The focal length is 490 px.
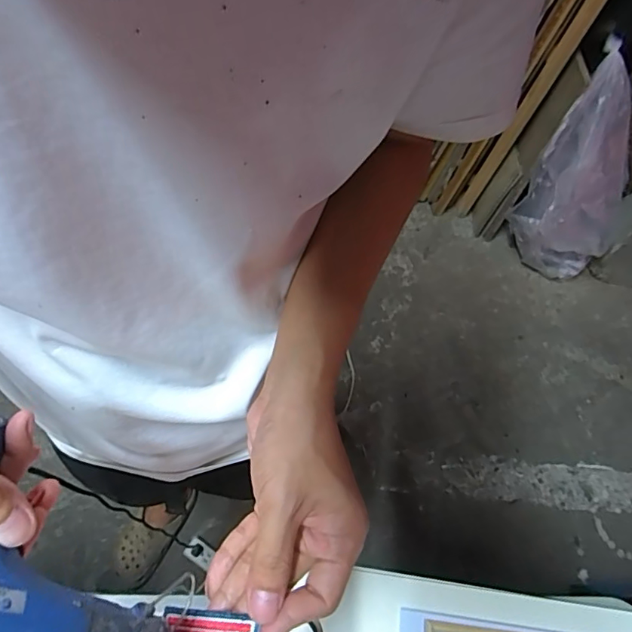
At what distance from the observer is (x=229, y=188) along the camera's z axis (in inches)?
9.29

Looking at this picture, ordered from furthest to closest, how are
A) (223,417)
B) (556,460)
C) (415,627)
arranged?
(556,460) → (415,627) → (223,417)

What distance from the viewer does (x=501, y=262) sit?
5.511 feet

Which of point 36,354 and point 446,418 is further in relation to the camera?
point 446,418

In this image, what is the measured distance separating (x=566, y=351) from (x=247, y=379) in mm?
1396

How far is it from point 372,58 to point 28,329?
0.277 metres

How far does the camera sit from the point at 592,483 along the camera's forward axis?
129.9cm

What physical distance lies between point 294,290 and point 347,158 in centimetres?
10.2

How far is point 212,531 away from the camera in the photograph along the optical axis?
1182mm

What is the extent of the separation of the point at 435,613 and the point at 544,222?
3.853ft

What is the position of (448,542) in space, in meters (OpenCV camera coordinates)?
(0.317, 0.541, 1.179)

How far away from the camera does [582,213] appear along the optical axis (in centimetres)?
141.9

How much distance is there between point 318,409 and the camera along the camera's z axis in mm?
286

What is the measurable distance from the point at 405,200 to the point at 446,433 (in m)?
1.107

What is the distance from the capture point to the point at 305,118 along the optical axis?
22.8 centimetres

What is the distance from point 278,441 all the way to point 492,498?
3.828 feet

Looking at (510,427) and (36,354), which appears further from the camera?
(510,427)

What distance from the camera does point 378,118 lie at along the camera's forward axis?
26.1cm

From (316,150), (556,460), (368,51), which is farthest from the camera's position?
(556,460)

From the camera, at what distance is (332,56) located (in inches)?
8.04

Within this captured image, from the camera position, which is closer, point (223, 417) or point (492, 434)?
point (223, 417)

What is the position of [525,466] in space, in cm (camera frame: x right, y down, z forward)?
(55.9, 40.1, 131.8)

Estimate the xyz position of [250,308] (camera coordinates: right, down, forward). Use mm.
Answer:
(-44, -5, 326)
